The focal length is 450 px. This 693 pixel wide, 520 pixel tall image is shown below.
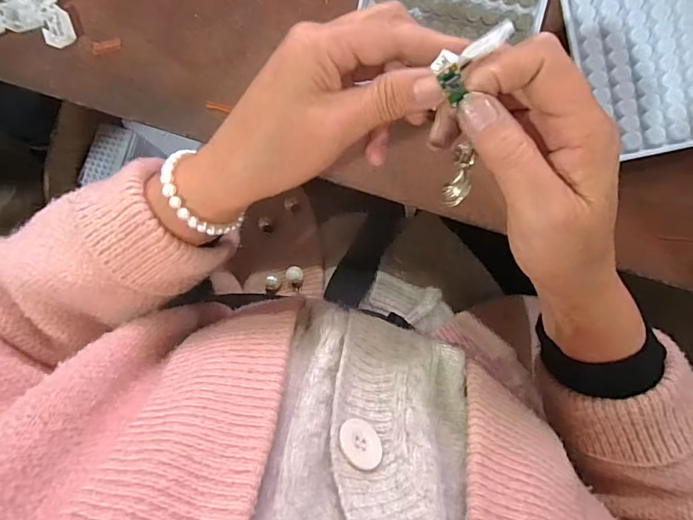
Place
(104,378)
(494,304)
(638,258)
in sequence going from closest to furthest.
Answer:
1. (104,378)
2. (638,258)
3. (494,304)

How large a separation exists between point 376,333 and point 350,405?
54 millimetres

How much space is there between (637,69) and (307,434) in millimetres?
322

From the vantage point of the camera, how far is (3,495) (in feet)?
0.568

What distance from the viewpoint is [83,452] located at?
0.207 meters

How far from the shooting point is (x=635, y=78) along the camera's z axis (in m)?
0.309

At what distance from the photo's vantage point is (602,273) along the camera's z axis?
0.729 ft

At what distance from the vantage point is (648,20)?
30.3 centimetres

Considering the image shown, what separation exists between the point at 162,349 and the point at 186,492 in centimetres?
11.0

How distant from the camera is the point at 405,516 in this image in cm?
21.1

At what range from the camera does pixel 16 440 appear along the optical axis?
185mm

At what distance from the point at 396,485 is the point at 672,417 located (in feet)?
0.556

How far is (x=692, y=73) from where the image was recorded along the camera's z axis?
304mm

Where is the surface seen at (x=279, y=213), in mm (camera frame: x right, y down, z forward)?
(-73, -53, 494)

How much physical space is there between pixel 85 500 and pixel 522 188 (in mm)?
216

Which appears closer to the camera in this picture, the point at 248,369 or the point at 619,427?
the point at 248,369

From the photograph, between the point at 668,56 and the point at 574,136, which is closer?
the point at 574,136

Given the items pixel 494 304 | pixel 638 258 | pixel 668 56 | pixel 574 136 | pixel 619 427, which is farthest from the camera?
pixel 494 304

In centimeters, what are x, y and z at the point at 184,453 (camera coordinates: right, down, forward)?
(-7.0, 8.2, 20.1)

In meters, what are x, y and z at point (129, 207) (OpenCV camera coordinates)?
(-0.117, -0.029, 0.245)

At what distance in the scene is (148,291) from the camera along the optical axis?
276 mm
